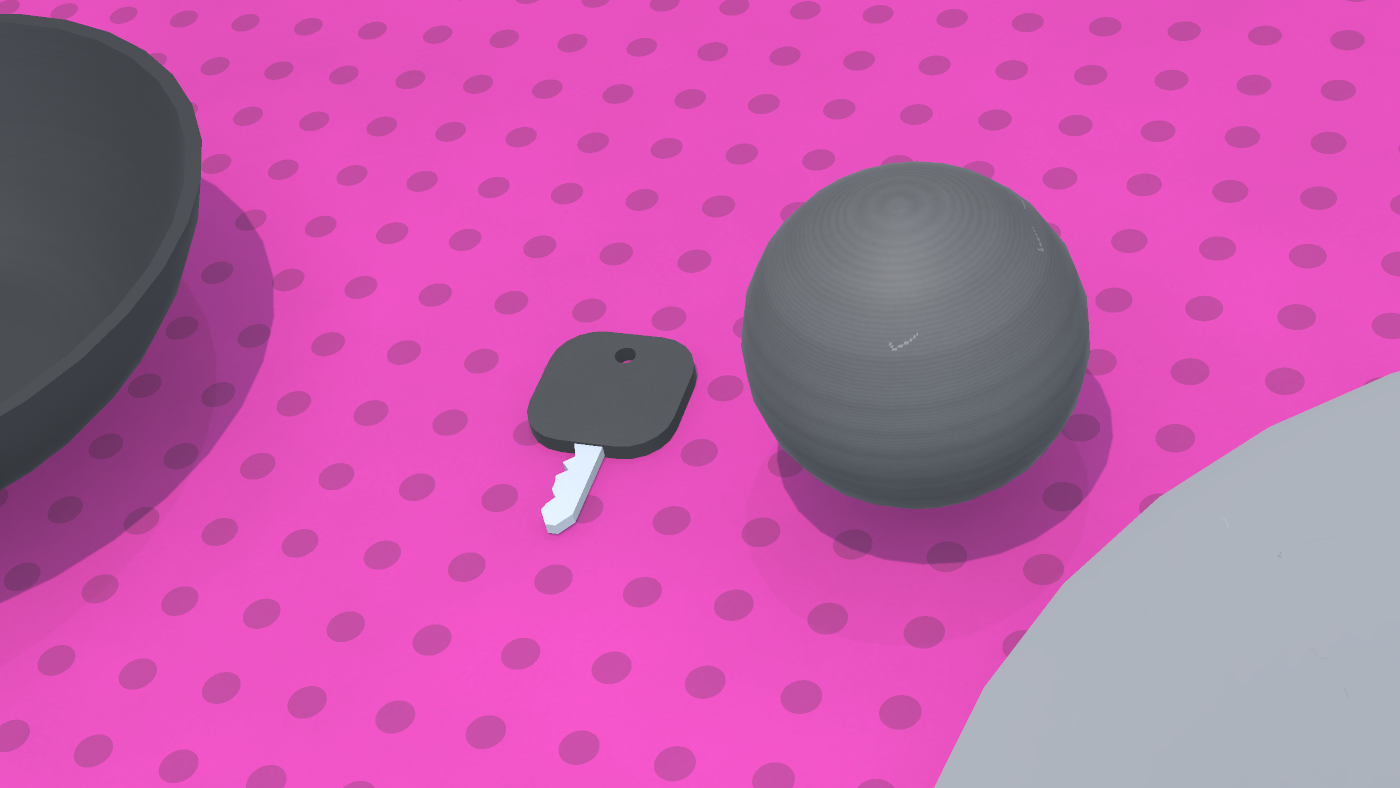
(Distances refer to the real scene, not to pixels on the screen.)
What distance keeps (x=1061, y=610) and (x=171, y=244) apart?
0.17 meters

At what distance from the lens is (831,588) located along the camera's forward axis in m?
0.38

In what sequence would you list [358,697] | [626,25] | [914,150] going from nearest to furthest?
[358,697], [914,150], [626,25]

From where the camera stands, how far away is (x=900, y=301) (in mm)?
346

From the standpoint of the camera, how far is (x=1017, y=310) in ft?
1.14

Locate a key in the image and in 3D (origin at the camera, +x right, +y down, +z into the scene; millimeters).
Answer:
(606, 408), at (-17, 3, 409)

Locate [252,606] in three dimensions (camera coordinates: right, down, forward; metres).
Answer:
(-0.077, 0.037, 0.393)

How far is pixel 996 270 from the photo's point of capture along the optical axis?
34.8cm

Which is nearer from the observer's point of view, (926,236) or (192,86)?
(926,236)

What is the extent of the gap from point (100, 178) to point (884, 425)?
0.621ft

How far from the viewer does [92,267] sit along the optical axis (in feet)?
1.49

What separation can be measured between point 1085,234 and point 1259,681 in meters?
0.12

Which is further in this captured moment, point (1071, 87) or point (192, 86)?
point (192, 86)

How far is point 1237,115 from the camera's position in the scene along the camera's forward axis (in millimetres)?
443

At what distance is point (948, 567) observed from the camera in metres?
0.38

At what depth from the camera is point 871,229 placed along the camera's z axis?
13.83 inches

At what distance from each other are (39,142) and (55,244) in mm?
22

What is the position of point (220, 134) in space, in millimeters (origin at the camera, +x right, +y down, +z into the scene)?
(-103, -56, 491)
